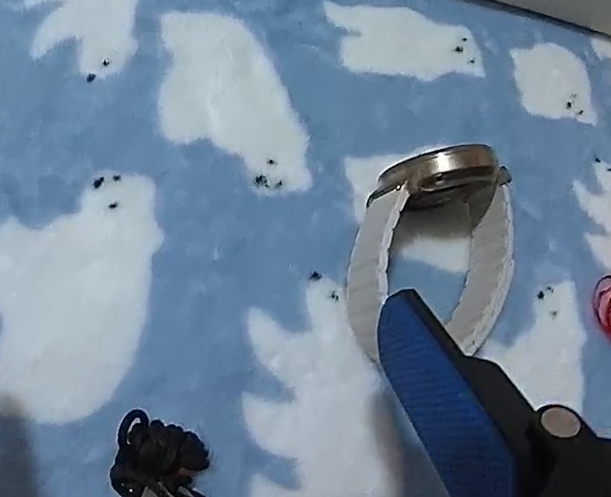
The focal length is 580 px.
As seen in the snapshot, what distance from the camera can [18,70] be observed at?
0.594 ft

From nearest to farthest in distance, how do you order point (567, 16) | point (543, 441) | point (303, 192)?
point (543, 441) → point (303, 192) → point (567, 16)

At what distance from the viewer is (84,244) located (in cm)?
16.9

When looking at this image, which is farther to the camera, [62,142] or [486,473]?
[62,142]

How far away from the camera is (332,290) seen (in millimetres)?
191

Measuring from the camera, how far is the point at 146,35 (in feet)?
0.67

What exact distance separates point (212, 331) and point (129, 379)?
0.03 metres

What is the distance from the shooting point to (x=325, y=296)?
18.9cm

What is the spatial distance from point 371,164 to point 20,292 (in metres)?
0.13

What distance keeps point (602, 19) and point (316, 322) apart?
0.25m

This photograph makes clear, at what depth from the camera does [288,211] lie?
19.6 cm

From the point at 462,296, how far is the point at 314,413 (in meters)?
0.07

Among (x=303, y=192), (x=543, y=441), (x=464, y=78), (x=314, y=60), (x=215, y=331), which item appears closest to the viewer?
(x=543, y=441)

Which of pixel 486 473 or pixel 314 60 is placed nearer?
pixel 486 473

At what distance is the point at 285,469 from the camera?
0.17 meters

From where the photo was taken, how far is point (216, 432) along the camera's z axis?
16.3cm

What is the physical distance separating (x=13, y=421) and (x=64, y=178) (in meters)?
0.08

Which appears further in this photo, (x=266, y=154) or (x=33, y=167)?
(x=266, y=154)

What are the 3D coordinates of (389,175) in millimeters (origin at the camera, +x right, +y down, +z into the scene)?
(28, -22, 188)

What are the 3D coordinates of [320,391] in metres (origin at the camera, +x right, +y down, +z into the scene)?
(0.006, 0.044, 0.177)

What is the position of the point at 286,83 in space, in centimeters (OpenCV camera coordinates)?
(-0.6, -6.2, 21.6)

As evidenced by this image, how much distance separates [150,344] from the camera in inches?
6.50

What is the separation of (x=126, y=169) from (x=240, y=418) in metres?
0.09
